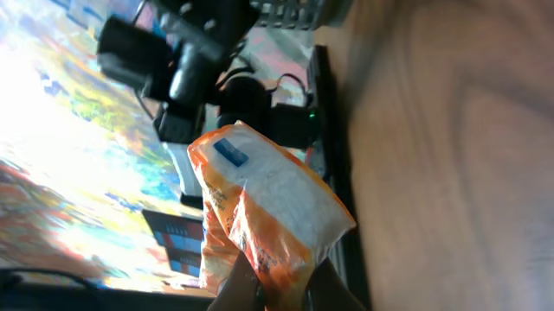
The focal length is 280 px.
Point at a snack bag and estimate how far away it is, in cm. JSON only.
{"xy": [283, 216], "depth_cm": 7.4}
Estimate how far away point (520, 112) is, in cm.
13.4
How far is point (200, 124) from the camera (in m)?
0.365
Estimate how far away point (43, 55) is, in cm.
108.1
